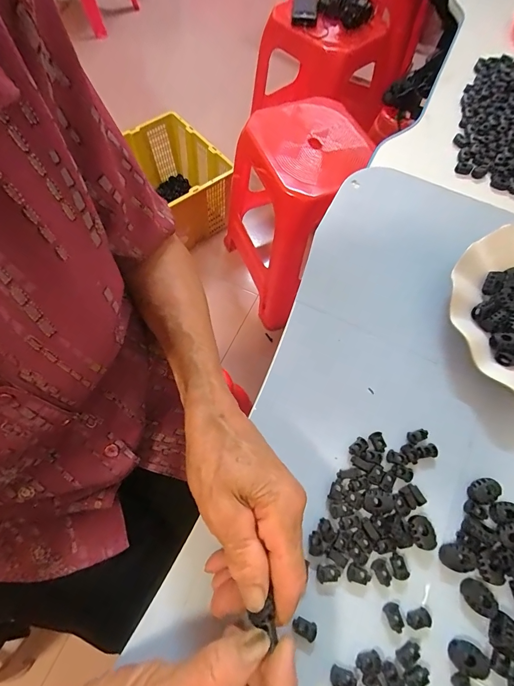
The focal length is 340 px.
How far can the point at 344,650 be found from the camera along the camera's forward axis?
0.220 meters

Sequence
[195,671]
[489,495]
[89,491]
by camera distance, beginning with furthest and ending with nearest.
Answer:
[89,491] → [489,495] → [195,671]

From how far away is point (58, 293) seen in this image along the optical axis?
0.216 metres

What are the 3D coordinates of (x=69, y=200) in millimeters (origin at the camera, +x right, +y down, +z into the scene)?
(-109, -83, 200)

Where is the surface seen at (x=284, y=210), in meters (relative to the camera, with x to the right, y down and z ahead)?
(0.065, -0.307, 0.797)

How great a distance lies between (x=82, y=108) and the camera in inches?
8.05

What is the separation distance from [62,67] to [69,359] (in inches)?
6.82

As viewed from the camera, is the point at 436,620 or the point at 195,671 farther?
the point at 436,620

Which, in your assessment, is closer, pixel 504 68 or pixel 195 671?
pixel 195 671

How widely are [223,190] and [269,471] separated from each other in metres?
1.091

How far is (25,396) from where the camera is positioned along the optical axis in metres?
0.217

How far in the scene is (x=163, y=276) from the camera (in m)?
0.304

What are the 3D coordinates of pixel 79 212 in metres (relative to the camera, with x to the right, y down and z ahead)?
(-0.108, -0.079, 0.208)

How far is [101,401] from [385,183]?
36.8 cm

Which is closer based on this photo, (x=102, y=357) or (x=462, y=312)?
(x=102, y=357)

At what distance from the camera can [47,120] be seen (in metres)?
0.174

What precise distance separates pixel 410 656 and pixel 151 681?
0.162 m

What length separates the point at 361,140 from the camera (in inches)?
31.27

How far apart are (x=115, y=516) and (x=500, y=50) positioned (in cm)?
103.4

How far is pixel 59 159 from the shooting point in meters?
0.185

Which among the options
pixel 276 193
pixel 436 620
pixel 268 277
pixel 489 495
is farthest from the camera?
pixel 268 277

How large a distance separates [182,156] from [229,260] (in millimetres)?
435

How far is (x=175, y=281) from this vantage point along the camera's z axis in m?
0.307
